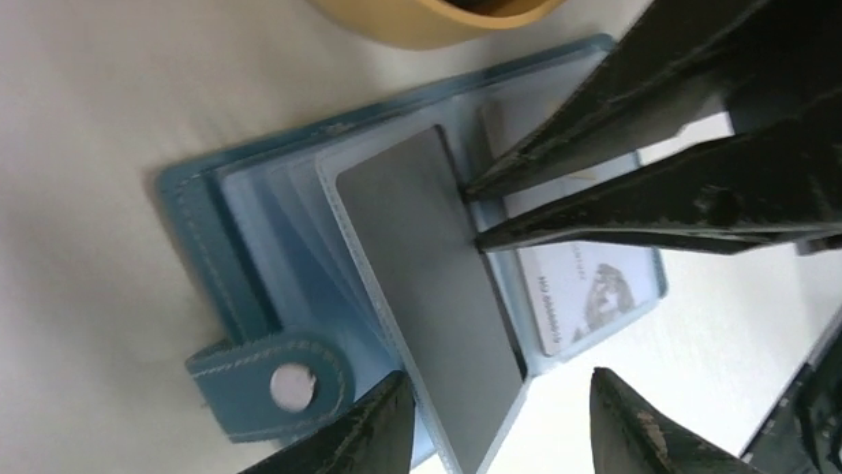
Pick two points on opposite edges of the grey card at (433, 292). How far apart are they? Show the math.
True span ≈ 9.1 cm
Edge pixels: (374, 134), (493, 450)
Span in the image = √((493 - 374)² + (450 - 134)²) = 338 px
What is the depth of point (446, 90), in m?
0.171
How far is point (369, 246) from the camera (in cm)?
13.0
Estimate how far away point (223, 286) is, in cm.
13.6
